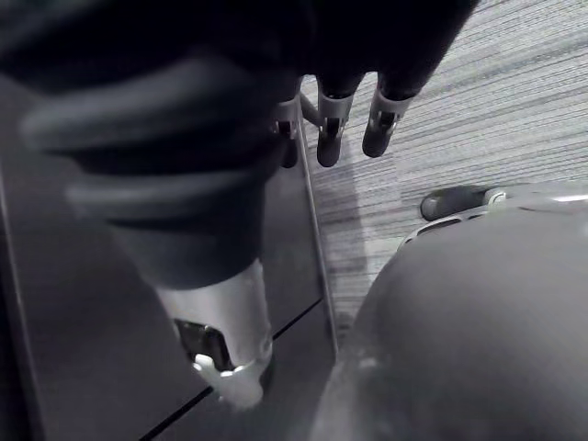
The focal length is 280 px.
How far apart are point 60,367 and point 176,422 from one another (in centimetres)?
8.3

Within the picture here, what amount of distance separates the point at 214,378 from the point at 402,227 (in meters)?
0.58

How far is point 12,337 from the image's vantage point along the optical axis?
11.2 centimetres

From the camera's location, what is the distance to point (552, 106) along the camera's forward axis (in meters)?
0.46

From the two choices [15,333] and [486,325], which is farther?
[15,333]

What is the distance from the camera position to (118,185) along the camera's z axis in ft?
0.16

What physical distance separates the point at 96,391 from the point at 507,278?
0.613ft

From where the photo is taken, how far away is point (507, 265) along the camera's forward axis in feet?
0.33

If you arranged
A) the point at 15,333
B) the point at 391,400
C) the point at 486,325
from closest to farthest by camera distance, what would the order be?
1. the point at 391,400
2. the point at 486,325
3. the point at 15,333

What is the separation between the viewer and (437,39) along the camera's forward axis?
0.249 ft

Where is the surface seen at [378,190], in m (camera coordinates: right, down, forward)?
(0.200, -0.088, 0.609)

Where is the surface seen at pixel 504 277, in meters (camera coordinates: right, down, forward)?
(0.076, 0.016, 0.097)

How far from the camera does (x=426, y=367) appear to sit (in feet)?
0.22

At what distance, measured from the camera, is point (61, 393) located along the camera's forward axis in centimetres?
12.3

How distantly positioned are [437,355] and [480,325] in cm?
2.6

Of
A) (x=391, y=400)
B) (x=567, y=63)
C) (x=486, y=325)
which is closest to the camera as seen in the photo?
(x=391, y=400)

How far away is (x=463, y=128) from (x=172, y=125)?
2.053 feet

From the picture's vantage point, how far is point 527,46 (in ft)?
1.56

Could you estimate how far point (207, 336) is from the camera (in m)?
0.07

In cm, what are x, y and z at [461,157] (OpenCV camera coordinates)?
(33.5, -14.0, 53.1)

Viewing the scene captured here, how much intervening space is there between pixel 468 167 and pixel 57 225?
613 millimetres

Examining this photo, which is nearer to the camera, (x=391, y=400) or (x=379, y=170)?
(x=391, y=400)

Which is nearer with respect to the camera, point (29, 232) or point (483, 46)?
point (29, 232)
